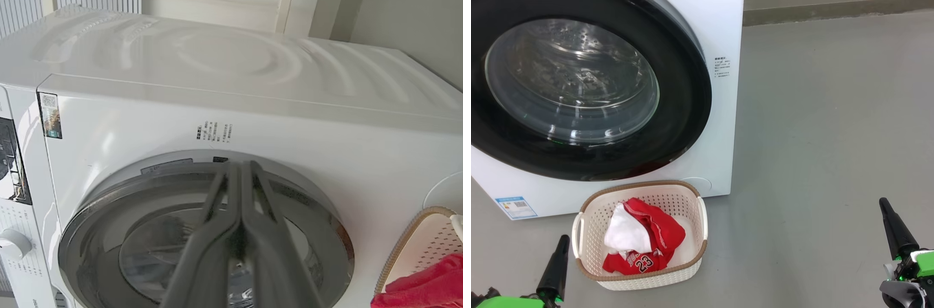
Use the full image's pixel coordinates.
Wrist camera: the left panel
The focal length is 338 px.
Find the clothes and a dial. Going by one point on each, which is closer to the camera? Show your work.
Clothes: pixel (444, 294), depth ≈ 47.8 cm
Dial: pixel (13, 243), depth ≈ 58.8 cm
Comparison: 47.8 < 58.8
Answer: clothes
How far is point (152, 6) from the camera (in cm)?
141.3
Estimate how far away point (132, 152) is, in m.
0.491
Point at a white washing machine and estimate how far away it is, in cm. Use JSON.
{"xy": [272, 95], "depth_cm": 52.6}
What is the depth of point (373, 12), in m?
1.091
